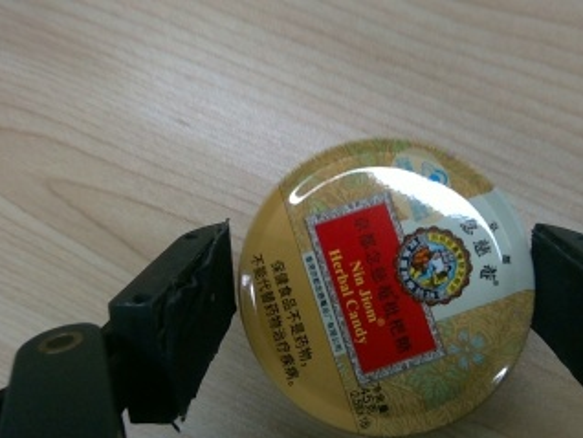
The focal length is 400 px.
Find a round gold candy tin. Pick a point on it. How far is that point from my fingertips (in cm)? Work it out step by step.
Where the fingertips would meet: at (375, 242), depth ~ 11.2 cm
Round gold candy tin: at (385, 268), depth ~ 7.7 cm
Forward = object depth - fingertip depth = 7.7 - 11.2 = -3.5 cm
Right of the fingertips ~ -0.1 cm
Down from the fingertips ~ 0.3 cm
Straight-line distance = sqrt(forward**2 + right**2 + down**2) = sqrt((-3.5)**2 + (-0.1)**2 + 0.3**2) = 3.5 cm
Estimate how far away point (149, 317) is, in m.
0.06
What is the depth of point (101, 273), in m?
0.12
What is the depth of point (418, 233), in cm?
7.7
